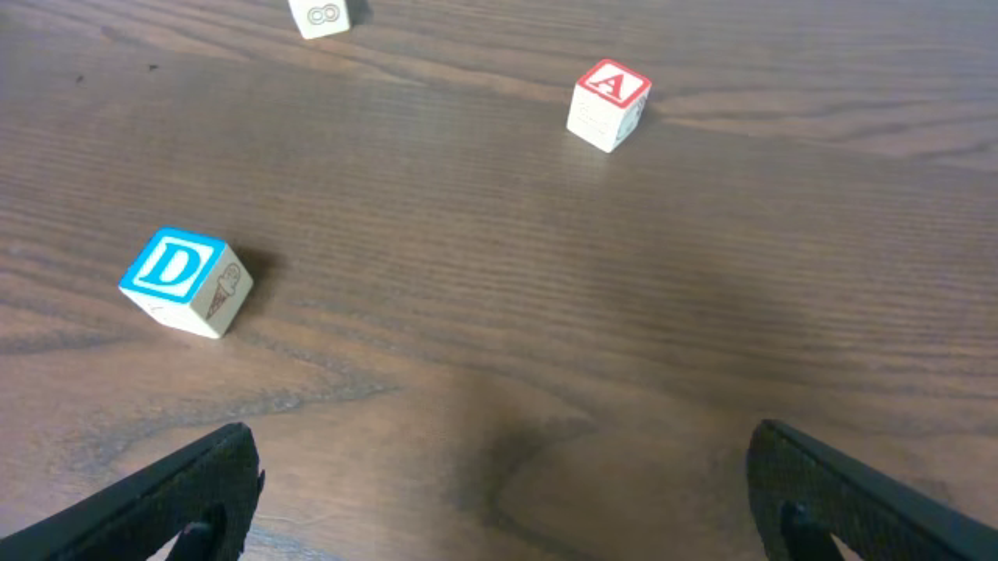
### fingertips to the cube @ 184,281, forward component along the tool axis only?
9.9 cm

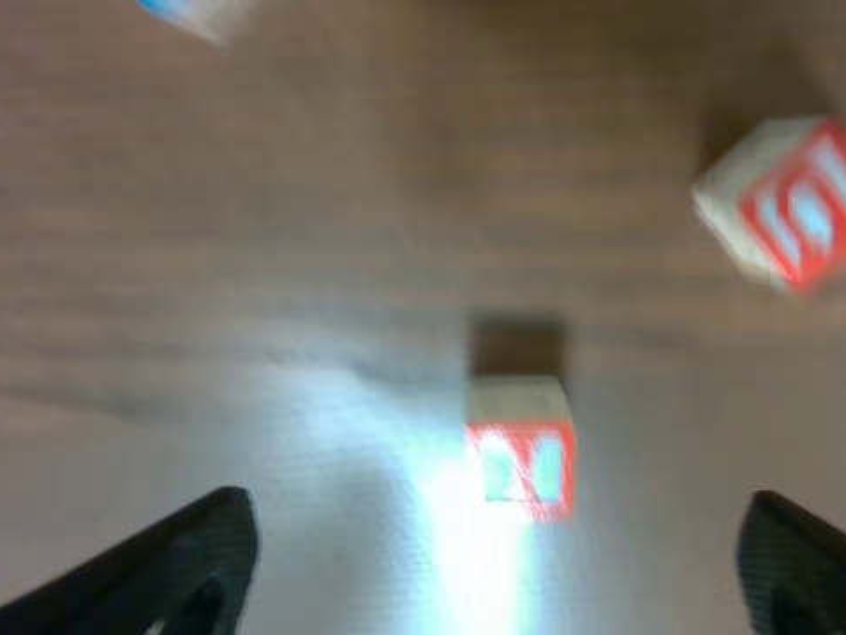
### fingertips to the cube @ 792,200, forward component along the tool axis only?
6.8 cm

